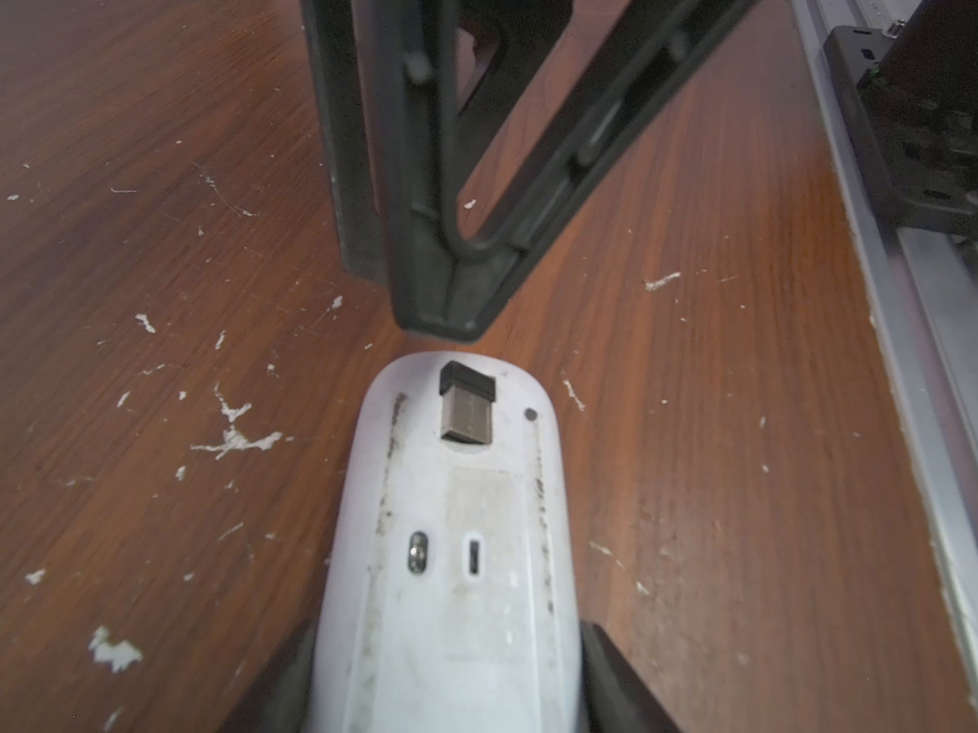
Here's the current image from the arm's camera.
I want to know how far the upturned mouse near (452, 571) is from the camera.
=> roughly 0.088 m
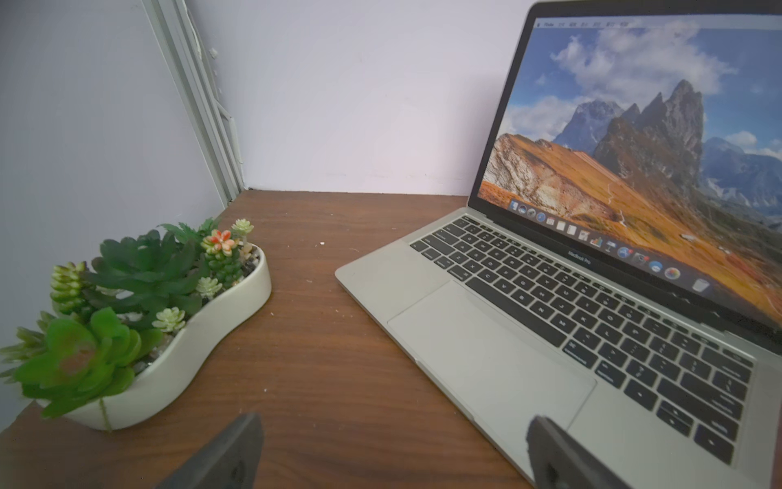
I want to know how far the white succulent planter near (191, 338) is from the camera.
=> roughly 0.211 m
